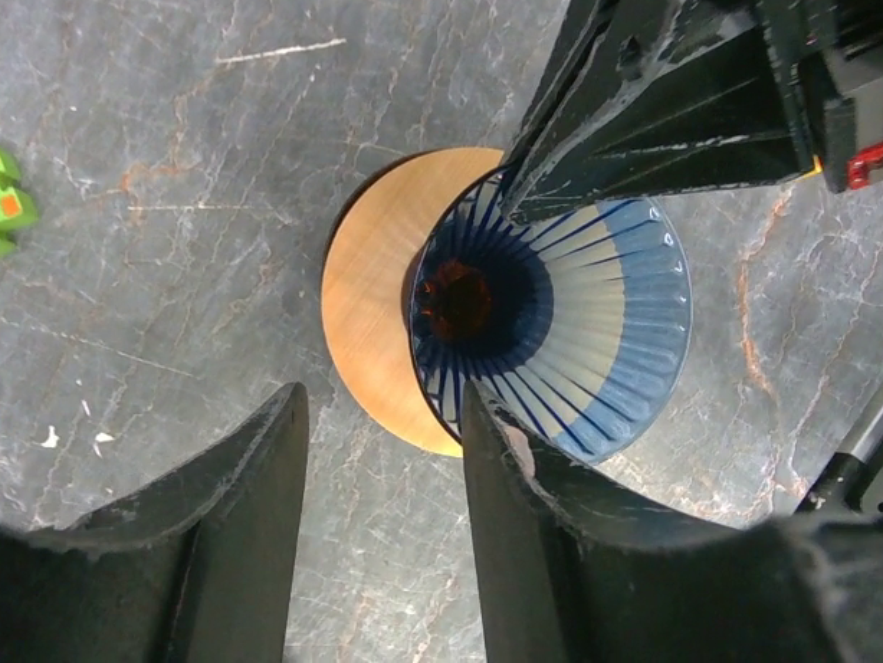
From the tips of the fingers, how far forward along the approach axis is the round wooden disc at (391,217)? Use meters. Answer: I'd say 0.10 meters.
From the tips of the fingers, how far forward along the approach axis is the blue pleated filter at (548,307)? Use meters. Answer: I'd say 0.07 meters.
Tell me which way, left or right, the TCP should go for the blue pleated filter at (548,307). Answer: That's right.
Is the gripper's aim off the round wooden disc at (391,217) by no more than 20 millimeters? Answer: No.
